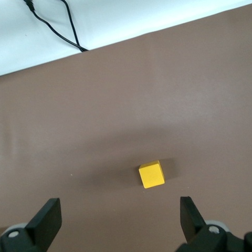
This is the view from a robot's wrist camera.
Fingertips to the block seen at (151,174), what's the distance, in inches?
approx 12.7 inches
